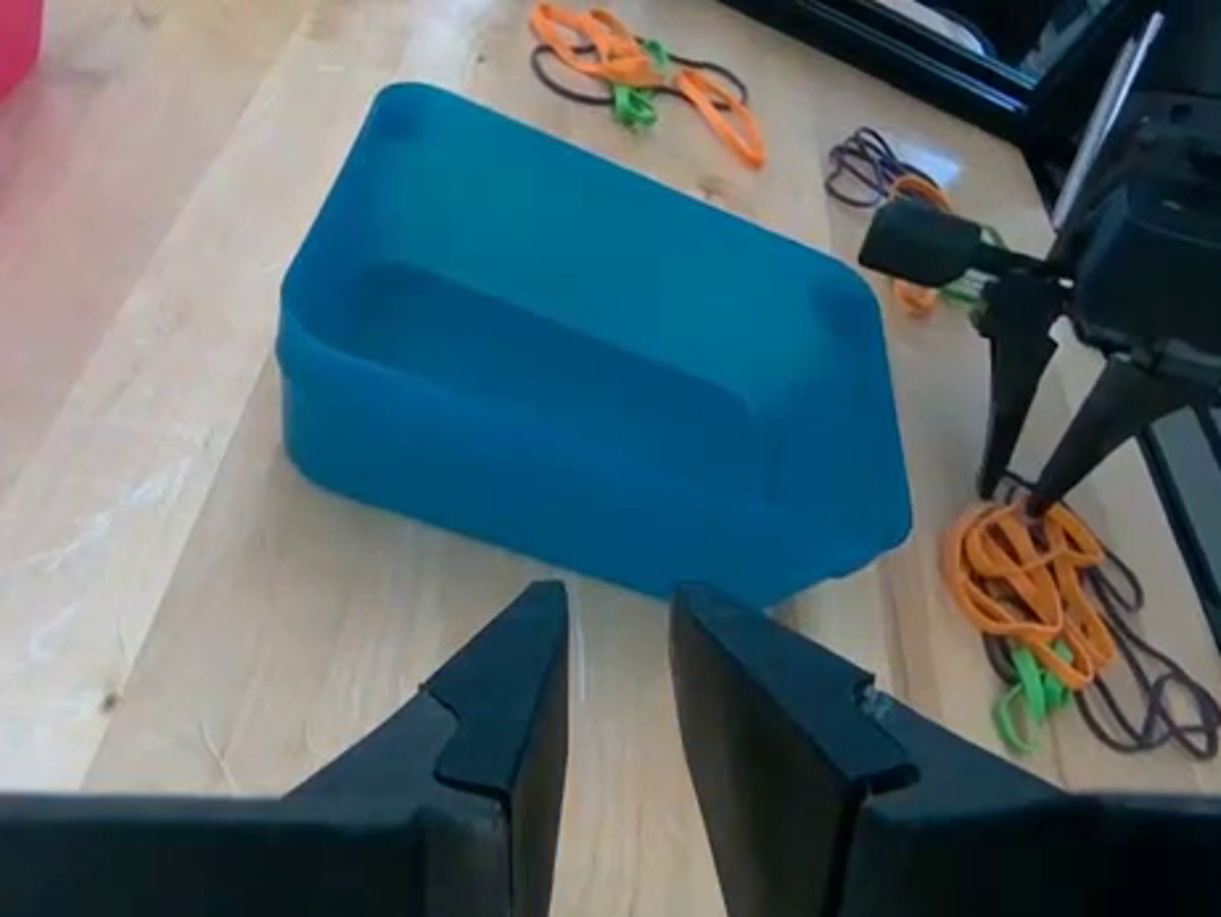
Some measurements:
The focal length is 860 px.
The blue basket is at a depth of 12.9 in.
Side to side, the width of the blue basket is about 7.2 in.
